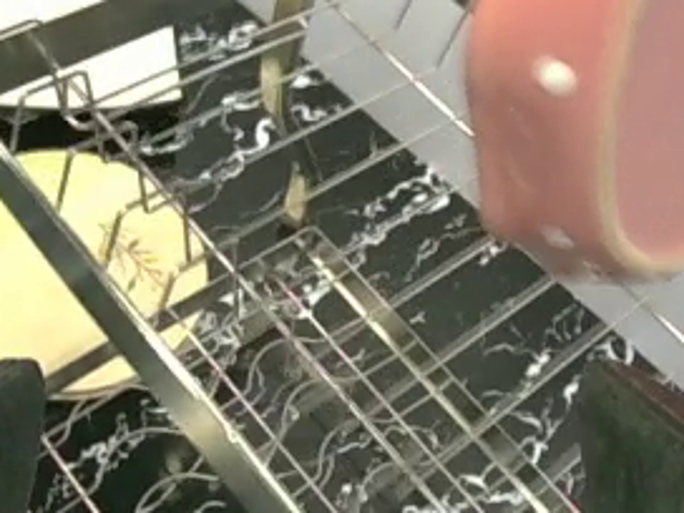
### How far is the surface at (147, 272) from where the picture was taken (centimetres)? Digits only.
74.2

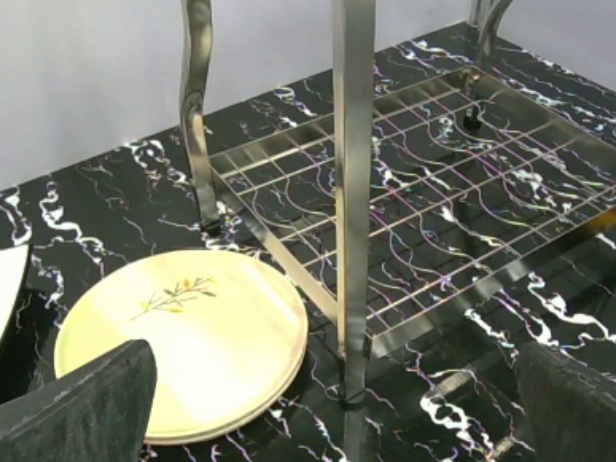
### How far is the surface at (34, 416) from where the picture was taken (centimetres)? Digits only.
9.5

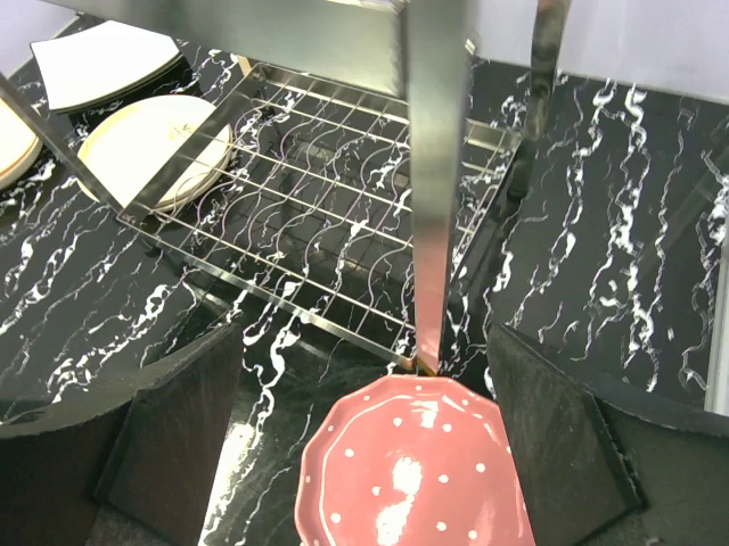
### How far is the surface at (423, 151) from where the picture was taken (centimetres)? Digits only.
17.2

